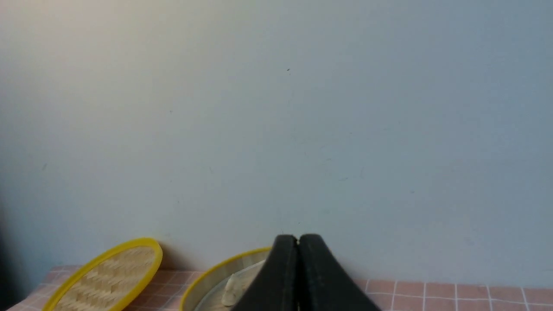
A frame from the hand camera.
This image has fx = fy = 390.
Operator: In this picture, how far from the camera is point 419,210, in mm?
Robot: 649 millimeters
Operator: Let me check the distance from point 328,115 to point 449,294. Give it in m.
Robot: 0.367 meters
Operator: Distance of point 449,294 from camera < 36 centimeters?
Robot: no
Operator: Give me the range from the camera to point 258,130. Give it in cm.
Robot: 68.9 centimeters
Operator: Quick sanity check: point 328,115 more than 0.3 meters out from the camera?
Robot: yes
